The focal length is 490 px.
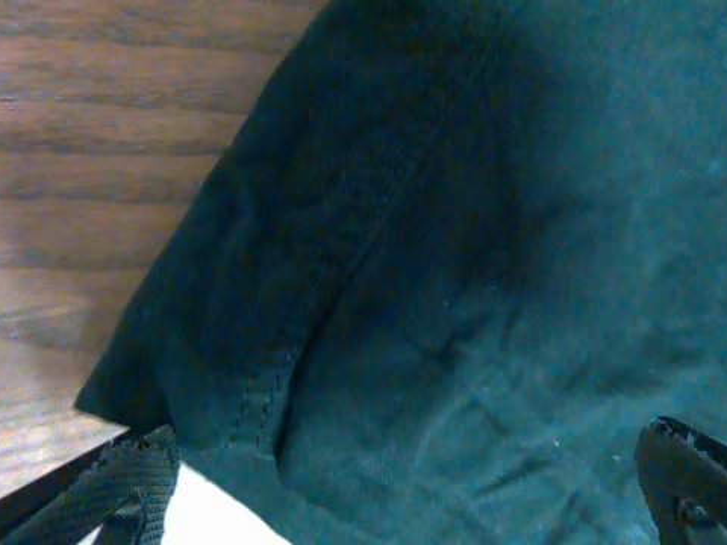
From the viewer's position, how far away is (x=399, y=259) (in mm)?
122

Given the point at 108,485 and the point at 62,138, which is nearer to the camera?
the point at 108,485

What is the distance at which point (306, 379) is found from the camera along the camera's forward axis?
120 mm

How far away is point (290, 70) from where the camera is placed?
0.112 metres

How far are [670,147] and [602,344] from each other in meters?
0.059

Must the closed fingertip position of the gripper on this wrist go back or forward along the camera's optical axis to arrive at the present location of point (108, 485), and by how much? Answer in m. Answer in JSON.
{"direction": "back", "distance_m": 0.017}

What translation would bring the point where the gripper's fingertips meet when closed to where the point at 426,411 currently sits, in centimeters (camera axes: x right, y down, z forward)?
(0.8, 0.2, 3.0)

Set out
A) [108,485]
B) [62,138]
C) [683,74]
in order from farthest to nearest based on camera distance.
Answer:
[683,74] > [62,138] > [108,485]

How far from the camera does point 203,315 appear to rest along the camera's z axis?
115mm

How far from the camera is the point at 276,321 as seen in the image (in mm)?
118

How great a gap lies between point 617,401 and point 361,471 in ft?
0.247

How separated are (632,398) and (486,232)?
2.63 inches

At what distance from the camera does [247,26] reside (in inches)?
4.30

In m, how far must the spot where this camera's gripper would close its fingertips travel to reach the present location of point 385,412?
0.029

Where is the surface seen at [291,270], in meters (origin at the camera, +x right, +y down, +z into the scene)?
(-0.017, -0.001, 0.118)

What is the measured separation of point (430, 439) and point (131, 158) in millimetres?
96

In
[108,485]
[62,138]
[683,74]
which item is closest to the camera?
[108,485]

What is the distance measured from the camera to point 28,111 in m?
0.105

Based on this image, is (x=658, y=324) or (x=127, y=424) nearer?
(x=127, y=424)

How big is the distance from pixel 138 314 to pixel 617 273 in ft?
0.401

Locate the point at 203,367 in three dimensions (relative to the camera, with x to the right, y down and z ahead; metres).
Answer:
(-0.036, 0.021, 0.115)

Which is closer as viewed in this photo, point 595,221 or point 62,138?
point 62,138

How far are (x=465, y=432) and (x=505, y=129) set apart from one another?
3.13 inches

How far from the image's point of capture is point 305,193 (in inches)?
4.60

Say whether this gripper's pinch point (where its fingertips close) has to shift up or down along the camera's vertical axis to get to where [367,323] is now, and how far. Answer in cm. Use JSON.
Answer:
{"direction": "up", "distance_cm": 2.1}

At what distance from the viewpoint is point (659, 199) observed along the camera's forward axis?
13.2 centimetres

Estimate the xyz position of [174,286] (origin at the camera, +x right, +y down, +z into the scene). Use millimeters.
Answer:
(-41, 3, 113)
